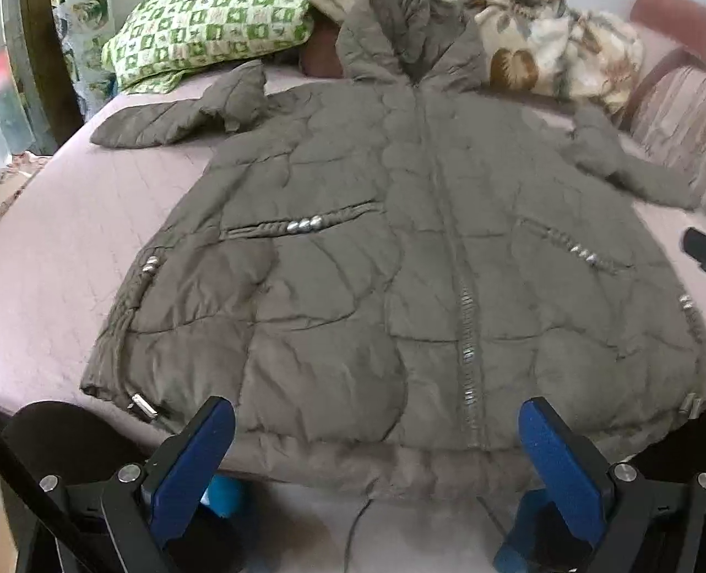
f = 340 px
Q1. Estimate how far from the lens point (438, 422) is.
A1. ~17.7 cm

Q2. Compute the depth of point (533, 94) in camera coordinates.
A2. ~60.4 cm

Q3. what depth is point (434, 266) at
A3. ~23.6 cm

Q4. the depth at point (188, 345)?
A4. ~19.3 cm

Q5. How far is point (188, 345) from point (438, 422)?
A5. ~15.8 cm

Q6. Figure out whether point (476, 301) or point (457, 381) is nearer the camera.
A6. point (457, 381)

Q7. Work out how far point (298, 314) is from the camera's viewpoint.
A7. ~21.2 cm

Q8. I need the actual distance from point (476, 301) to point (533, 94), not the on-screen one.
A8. ~67.6 cm

